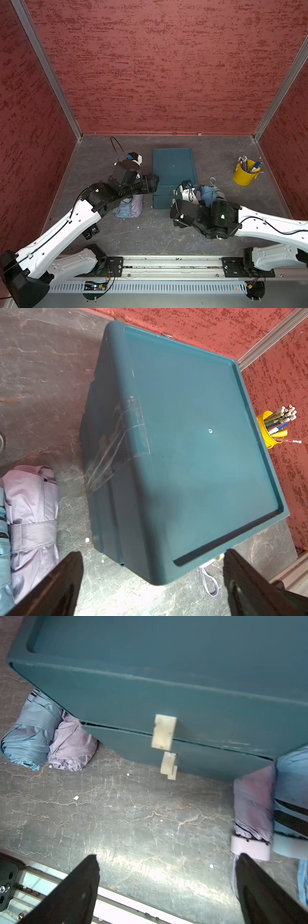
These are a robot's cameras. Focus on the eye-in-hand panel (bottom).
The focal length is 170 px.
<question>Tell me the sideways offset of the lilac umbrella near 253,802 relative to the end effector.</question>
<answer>Right by 12.6cm</answer>
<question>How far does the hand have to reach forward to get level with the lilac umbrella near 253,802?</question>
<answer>13.9cm</answer>
